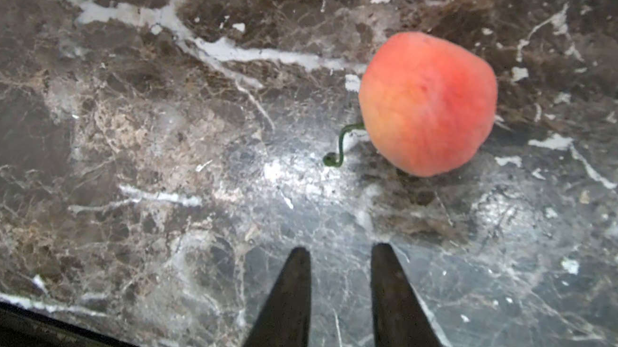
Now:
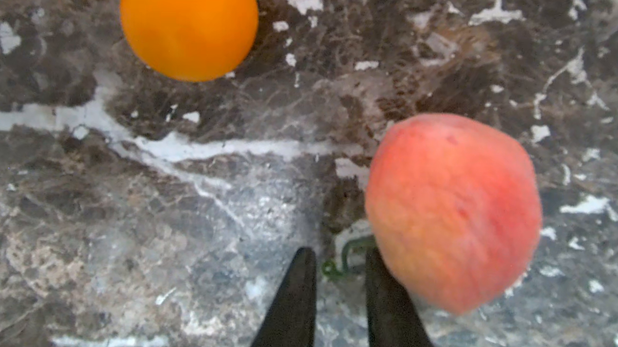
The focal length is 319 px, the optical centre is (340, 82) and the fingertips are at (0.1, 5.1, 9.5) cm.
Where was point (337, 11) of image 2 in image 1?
out of view
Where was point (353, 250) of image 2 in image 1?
[350, 150]
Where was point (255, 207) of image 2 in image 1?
[279, 105]
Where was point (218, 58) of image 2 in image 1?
out of view
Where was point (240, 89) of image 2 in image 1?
[278, 8]
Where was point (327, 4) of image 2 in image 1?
out of view
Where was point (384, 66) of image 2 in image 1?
[394, 2]
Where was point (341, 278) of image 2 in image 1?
[338, 171]
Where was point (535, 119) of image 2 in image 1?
[516, 61]
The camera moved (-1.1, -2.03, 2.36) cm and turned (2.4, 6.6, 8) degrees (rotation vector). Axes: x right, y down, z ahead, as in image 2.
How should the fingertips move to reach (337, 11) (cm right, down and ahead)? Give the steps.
Same point in image 1: out of view, so can't triangulate
Estimated depth ≈ 10.0 cm
Right of the camera = (x − centre x) × depth / focal length = (337 − 340) × 10.0 / 319 = -0.1 cm
Down from the camera = (y − centre y) × depth / focal length = (11 − 82) × 10.0 / 319 = -2.2 cm
Offset = (right, down, depth) − fingertips = (-0.1, -2.2, 10.0) − (0.1, 5.1, 9.5) = (-0.2, -7.3, 0.5) cm
Would the fingertips close on that exact spot? no
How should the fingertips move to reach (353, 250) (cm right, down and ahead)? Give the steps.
Same point in image 1: (350, 150)
Lens distortion: small
Without the rotation = (350, 150) rotated by (-2.4, -6.6, -8) degrees = (324, 165)
Shift in y = 165 − 250 = -85 px
Pixels from centre = 165 − 82 = 83 px
Depth = (focal length × move down − pixels from centre × move ahead) / shift = (319 × (-2.03) − 83 × 2.36) / (-85) = (-647.57 − 195.88) / (-85) = -843.45 / (-85) = 9.9 cm
Right of the camera ≈ 0.4 cm
Down from the camera ≈ 4.9 cm
Offset = (right, down, depth) − fingertips = (0.4, 4.9, 9.9) − (0.1, 5.1, 9.5) = (0.3, -0.2, 0.4) cm
Would the fingertips close on that exact spot? yes
